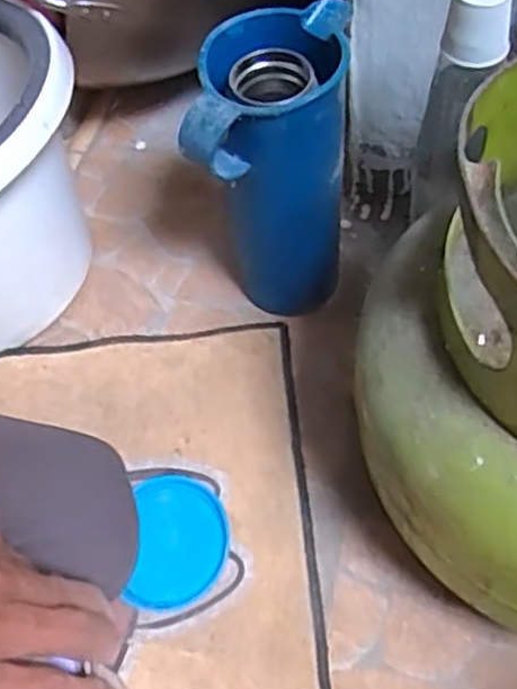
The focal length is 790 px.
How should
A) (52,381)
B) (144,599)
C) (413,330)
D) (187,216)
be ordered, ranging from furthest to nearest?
(187,216) > (52,381) > (144,599) > (413,330)

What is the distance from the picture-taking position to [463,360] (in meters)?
0.38

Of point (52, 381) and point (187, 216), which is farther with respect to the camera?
point (187, 216)

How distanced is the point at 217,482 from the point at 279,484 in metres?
0.04

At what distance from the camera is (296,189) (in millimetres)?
509

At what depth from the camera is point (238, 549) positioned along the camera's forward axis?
0.54m

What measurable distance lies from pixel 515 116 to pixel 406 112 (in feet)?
0.67

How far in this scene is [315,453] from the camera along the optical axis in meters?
0.57

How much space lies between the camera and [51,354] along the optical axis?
2.022 ft

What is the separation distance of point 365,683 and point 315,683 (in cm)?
2.9

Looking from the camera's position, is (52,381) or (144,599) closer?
(144,599)

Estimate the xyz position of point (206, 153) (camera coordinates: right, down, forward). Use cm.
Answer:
(-3.1, -11.3, 45.2)

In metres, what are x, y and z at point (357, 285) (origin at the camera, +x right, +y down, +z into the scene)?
(0.080, -0.051, 0.645)

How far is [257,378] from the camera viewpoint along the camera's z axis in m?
0.61

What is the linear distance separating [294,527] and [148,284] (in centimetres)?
23.5

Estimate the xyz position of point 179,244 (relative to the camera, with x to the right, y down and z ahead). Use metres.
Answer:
(-0.069, -0.089, 0.680)

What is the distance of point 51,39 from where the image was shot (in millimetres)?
530

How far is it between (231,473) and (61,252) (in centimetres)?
20.2

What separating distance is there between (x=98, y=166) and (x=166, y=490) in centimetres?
34.0

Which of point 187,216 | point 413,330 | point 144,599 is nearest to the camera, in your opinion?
point 413,330

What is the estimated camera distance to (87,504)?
1.489ft

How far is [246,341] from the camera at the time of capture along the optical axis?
624 millimetres
